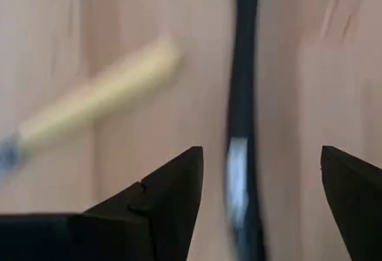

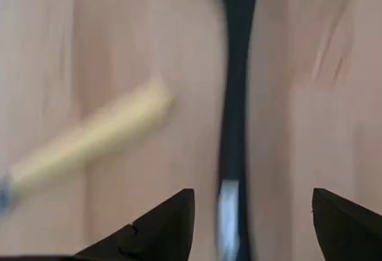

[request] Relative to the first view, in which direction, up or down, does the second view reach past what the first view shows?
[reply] up
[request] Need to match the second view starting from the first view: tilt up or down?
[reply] up
